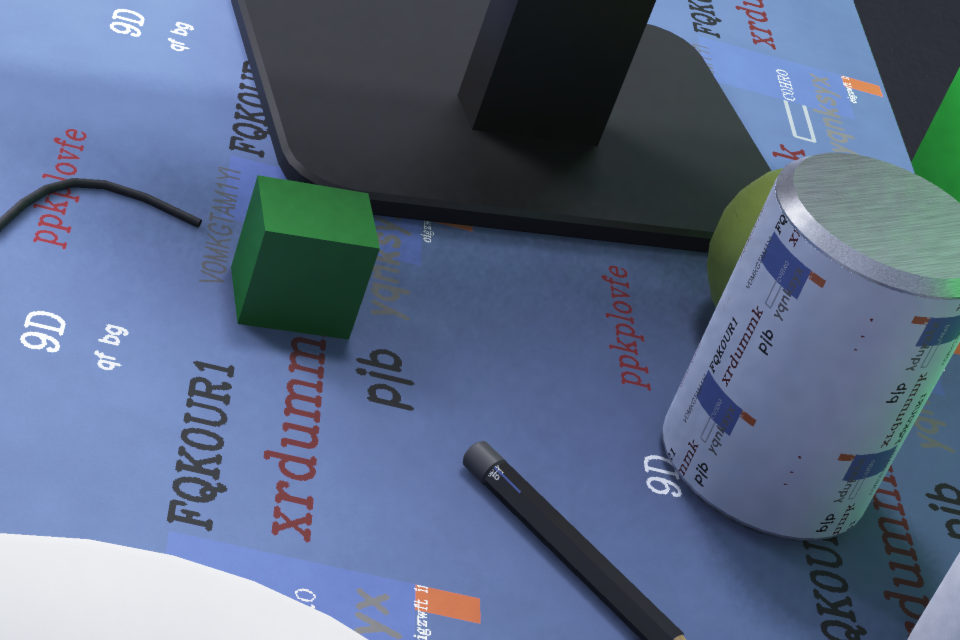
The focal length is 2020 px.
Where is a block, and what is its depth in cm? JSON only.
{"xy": [304, 258], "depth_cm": 65.5}
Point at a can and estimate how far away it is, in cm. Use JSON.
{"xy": [820, 347], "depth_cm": 61.8}
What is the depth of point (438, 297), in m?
0.71
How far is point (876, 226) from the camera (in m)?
0.62
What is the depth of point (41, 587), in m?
0.53
